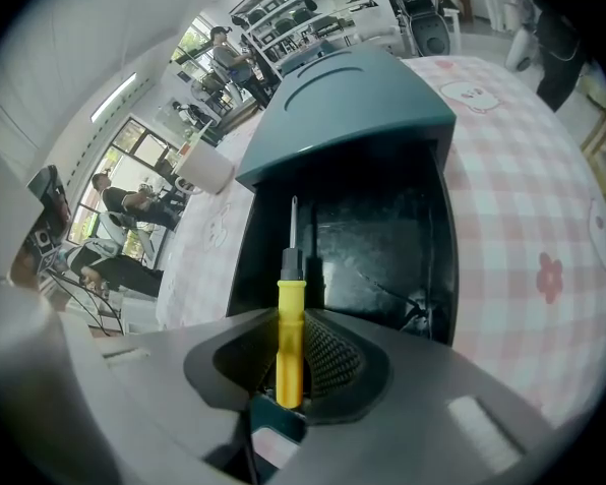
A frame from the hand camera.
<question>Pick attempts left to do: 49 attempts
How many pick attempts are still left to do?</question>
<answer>49 attempts</answer>
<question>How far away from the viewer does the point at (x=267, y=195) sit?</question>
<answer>around 12.6 cm</answer>
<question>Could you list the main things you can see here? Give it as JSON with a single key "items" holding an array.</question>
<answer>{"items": ["yellow screwdriver", "gripper", "black box with a teal lid", "table with a cloth", "white cylinder", "people", "windows", "ceiling light", "shelves"]}</answer>
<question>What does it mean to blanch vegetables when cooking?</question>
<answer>Boil briefly, then chill in ice water</answer>
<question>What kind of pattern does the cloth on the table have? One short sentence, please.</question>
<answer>It has a pink and white checked pattern with little flowers and white cartoon characters.</answer>
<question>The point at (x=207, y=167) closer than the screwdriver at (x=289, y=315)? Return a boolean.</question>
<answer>false</answer>
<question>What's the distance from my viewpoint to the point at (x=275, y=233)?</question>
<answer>around 13.2 cm</answer>
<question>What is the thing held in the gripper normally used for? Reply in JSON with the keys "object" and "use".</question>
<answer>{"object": "screwdriver", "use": "turning screws to tighten or loosen them"}</answer>
